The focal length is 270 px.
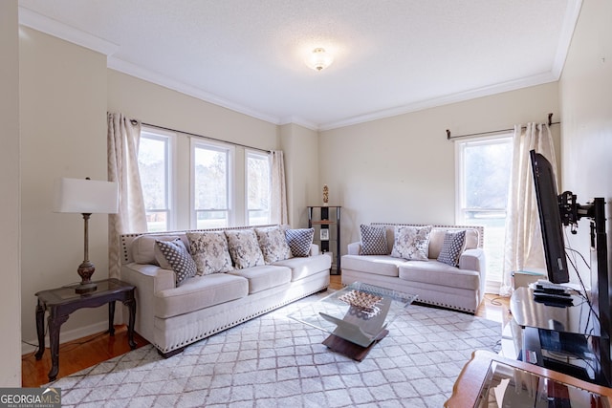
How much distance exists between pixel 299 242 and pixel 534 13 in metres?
3.29

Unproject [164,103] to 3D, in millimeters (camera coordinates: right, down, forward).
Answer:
(-1758, -1251, 3422)

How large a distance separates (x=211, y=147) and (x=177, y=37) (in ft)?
5.32

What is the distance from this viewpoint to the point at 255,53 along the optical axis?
283 centimetres

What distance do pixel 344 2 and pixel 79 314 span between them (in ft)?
11.7

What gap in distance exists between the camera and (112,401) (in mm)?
1709

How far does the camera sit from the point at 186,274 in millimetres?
2551

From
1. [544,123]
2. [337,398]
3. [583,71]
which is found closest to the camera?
[337,398]

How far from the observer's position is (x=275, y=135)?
496cm

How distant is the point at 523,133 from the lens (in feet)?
11.3

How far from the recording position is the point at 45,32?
236cm

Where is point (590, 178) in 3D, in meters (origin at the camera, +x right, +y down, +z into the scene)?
(1.96, -0.18, 1.89)

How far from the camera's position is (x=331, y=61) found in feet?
9.46

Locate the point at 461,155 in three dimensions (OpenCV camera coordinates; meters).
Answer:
(2.24, -0.70, 3.96)

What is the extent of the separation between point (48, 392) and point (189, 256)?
4.32ft

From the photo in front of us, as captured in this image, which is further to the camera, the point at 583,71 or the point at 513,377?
the point at 583,71

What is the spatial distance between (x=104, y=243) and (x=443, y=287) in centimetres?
366

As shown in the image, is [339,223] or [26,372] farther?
[339,223]

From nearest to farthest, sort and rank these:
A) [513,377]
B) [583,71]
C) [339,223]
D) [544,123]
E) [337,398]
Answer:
[513,377] → [337,398] → [583,71] → [544,123] → [339,223]

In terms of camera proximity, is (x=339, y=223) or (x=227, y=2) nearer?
(x=227, y=2)

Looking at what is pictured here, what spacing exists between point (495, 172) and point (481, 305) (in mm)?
1771

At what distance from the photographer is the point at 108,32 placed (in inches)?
98.0

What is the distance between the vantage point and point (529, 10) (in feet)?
7.22
